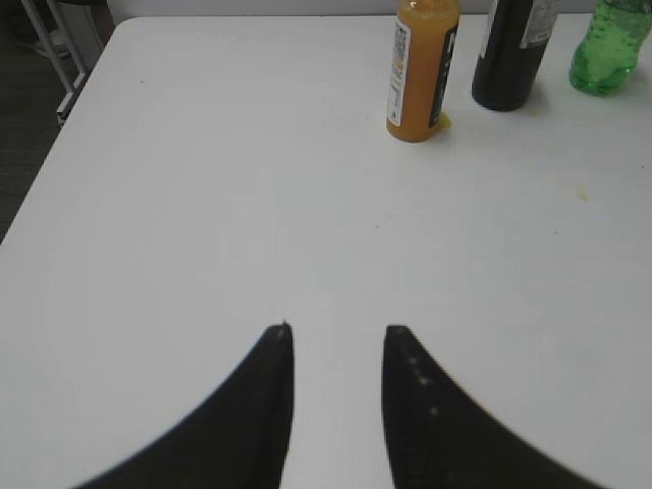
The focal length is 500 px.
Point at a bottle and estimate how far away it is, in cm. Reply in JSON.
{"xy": [426, 22], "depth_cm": 37.6}
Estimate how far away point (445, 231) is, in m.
0.382
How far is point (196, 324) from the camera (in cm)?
33.2
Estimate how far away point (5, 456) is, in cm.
27.9
